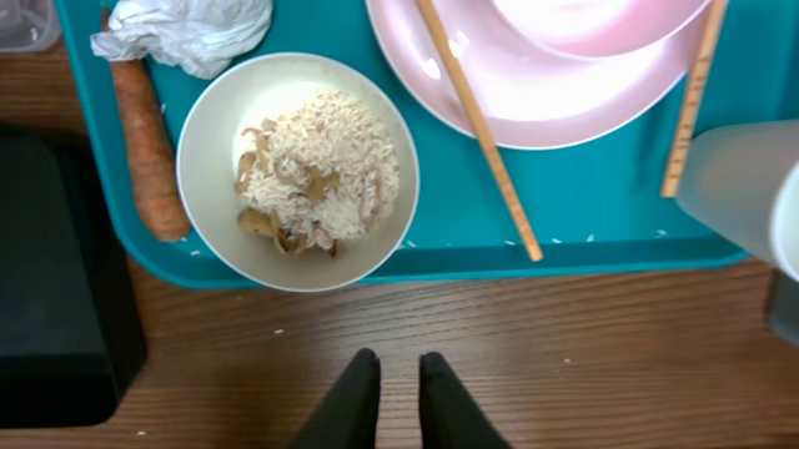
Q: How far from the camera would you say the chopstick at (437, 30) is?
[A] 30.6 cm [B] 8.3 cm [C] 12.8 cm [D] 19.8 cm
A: D
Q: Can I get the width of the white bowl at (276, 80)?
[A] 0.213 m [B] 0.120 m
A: B
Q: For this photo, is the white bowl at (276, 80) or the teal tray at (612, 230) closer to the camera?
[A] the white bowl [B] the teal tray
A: A
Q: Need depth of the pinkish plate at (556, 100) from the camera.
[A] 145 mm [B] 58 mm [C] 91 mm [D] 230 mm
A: D
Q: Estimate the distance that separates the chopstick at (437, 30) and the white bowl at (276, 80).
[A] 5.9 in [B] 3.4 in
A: B
